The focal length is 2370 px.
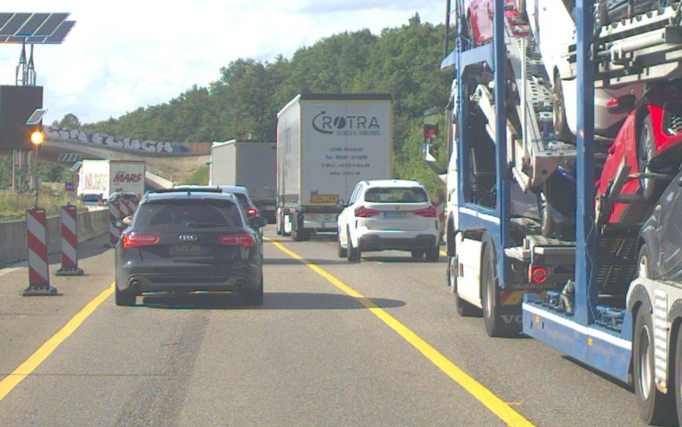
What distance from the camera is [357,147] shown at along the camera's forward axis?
2556 inches

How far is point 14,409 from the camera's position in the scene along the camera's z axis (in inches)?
629

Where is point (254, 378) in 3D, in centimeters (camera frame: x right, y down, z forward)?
(-68, 129, 1867)

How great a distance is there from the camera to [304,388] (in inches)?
701

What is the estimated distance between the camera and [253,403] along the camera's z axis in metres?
16.4

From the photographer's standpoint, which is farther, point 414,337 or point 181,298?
point 181,298

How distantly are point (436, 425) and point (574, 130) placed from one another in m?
7.91

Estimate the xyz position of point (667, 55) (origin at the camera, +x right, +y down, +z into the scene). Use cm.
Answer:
(211, -101, 1539)

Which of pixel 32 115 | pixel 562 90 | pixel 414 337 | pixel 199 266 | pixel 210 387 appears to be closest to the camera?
pixel 210 387

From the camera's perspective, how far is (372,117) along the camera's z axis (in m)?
65.0

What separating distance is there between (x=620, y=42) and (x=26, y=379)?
17.3ft

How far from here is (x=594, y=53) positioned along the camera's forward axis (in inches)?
728

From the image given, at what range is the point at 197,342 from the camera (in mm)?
22731

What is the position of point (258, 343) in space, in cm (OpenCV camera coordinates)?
(-78, 123, 2271)

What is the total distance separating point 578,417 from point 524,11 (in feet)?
23.6

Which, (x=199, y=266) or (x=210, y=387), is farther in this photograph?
(x=199, y=266)

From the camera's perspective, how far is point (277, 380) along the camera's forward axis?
60.0ft

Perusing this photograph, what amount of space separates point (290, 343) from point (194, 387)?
485cm

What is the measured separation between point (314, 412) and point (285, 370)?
3.70 m

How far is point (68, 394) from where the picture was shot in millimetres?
17097

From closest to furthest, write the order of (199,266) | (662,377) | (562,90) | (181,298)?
1. (662,377)
2. (562,90)
3. (199,266)
4. (181,298)

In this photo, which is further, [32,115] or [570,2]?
[32,115]

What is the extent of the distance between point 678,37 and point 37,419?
15.6ft
